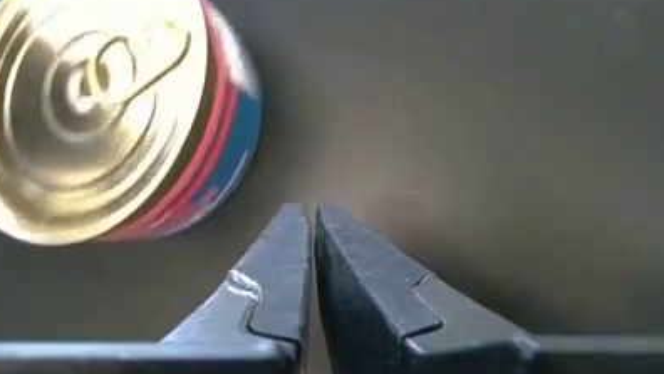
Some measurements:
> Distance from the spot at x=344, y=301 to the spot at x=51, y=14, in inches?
5
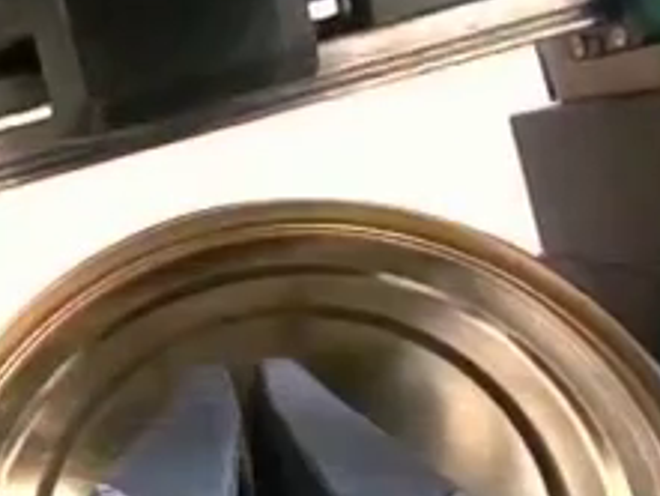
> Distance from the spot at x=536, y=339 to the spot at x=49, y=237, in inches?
6
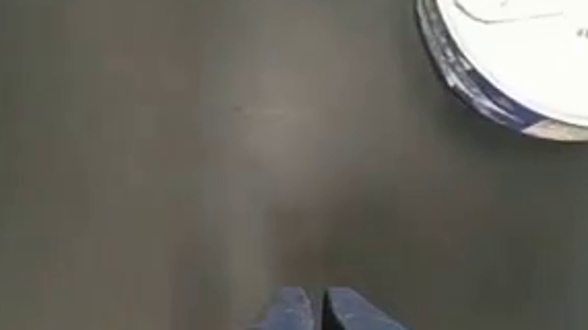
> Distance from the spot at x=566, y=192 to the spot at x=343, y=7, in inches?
3
